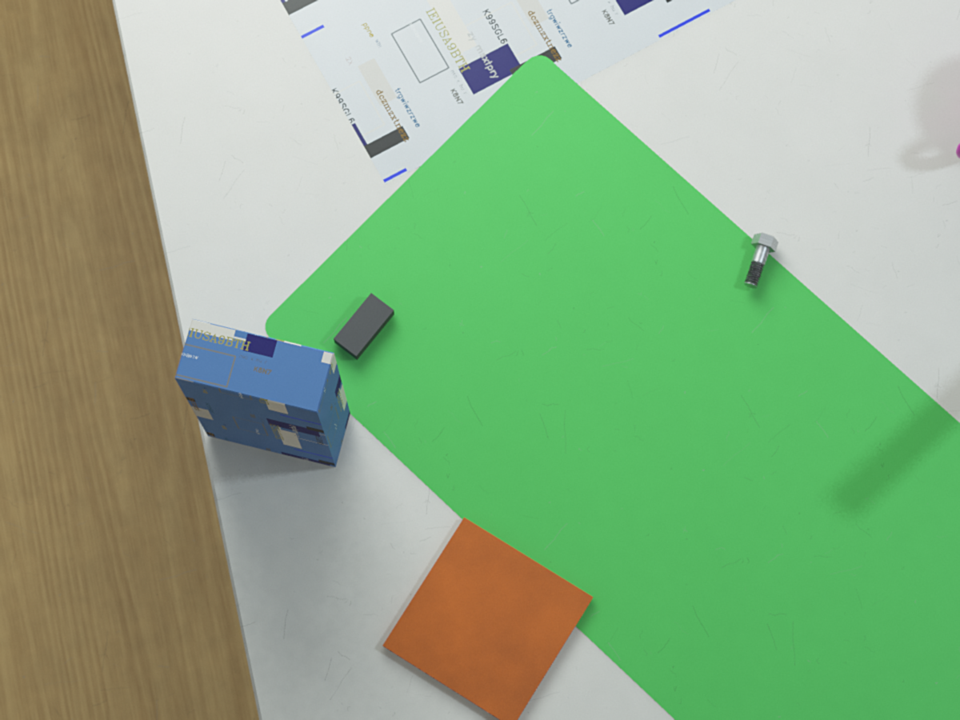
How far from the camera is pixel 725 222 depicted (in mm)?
1609

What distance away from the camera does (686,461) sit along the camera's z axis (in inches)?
61.71

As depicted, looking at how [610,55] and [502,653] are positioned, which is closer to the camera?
[502,653]

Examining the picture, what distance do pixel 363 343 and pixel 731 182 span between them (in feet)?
0.939

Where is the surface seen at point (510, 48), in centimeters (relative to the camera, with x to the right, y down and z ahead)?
(2.2, -22.5, 164.2)

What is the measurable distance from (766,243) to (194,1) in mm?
449

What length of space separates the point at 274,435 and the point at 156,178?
231mm

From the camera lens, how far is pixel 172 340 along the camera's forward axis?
2.382 meters

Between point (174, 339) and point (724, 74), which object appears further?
point (174, 339)

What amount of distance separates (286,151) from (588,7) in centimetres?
24.3

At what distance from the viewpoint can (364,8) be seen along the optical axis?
165.0cm

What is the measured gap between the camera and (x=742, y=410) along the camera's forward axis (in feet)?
5.170

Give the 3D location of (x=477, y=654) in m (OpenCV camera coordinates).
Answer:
(-0.002, 0.198, 1.530)

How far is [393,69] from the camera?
163.8 cm

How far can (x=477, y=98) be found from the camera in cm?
163.3

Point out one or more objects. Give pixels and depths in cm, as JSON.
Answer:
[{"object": "block", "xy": [364, 326], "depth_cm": 158.0}, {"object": "box", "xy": [264, 392], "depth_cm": 140.5}]

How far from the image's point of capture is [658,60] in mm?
1639

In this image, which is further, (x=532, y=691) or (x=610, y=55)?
(x=610, y=55)
